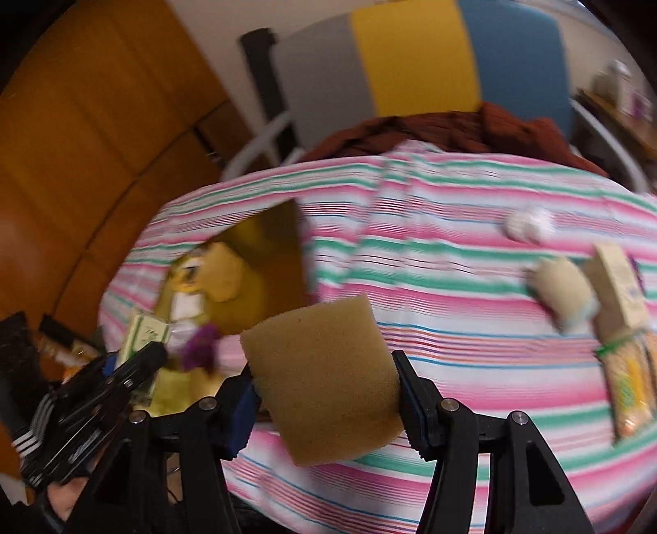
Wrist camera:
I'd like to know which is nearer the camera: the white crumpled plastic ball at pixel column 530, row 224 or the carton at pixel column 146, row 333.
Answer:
The carton is nearer the lens.
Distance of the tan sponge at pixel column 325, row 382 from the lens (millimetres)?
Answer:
It's roughly 96mm from the lens.
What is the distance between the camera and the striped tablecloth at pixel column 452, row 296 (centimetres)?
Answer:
The striped tablecloth at pixel column 452, row 296 sits about 23.3cm away.
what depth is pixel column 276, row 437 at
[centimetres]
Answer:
About 21.9cm.
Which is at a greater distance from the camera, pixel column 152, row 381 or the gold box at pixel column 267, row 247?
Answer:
I'd go with the gold box at pixel column 267, row 247.
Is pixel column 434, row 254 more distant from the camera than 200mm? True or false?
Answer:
True
